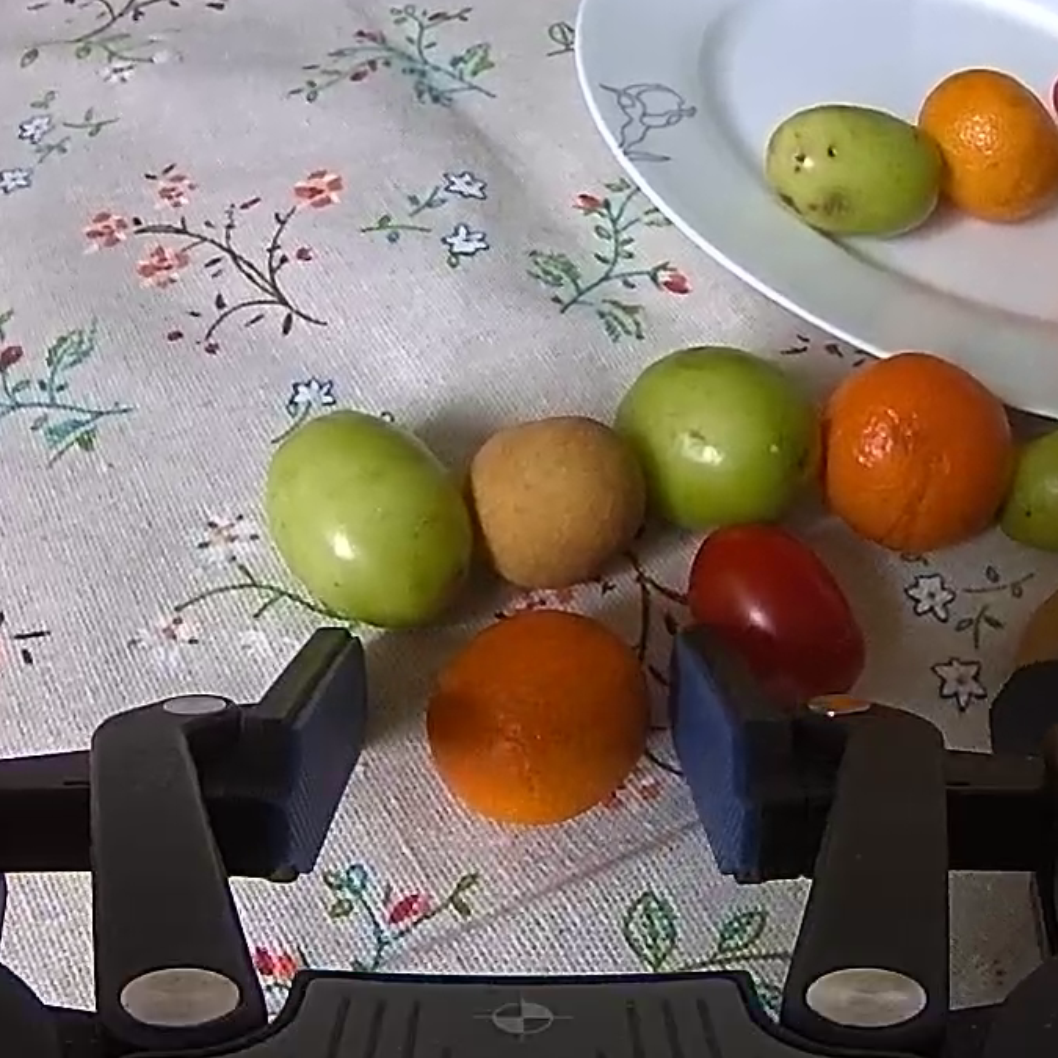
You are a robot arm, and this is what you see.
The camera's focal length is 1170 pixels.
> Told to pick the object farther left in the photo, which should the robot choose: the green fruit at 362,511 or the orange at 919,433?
the green fruit
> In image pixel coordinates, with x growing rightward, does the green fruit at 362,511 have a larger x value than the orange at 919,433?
no
